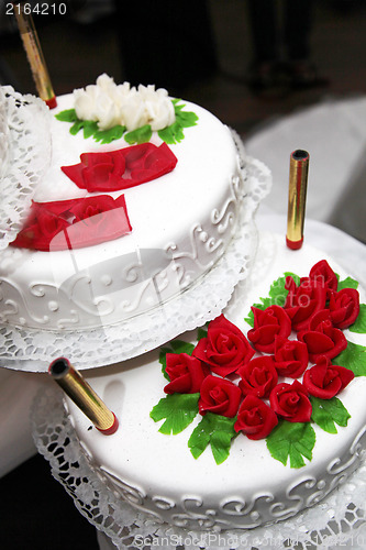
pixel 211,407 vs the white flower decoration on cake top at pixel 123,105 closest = pixel 211,407
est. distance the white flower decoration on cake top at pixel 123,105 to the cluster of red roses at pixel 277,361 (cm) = 26
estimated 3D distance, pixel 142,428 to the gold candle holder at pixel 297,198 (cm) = 24
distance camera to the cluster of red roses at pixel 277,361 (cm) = 62
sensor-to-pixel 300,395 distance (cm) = 59
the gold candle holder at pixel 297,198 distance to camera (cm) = 69
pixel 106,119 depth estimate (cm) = 70
